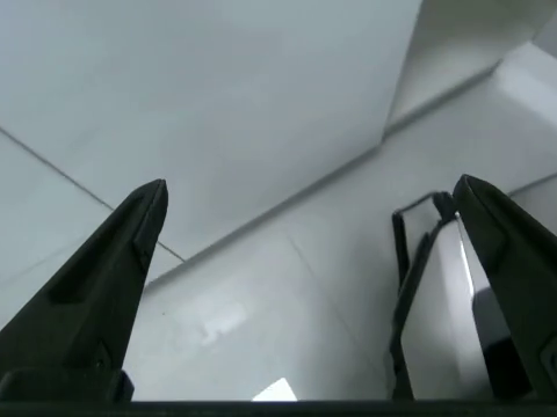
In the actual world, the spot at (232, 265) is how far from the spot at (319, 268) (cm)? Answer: Looks like 15.6 centimetres.
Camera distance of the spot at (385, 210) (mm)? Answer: About 705 millimetres.
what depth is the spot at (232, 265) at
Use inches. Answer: The camera is 27.1 inches from the spot at (232, 265).
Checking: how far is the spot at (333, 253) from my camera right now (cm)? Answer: The camera is 68.2 centimetres from the spot at (333, 253).
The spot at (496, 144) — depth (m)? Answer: I'd say 0.740 metres.
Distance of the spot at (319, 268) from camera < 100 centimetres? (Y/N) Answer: Y
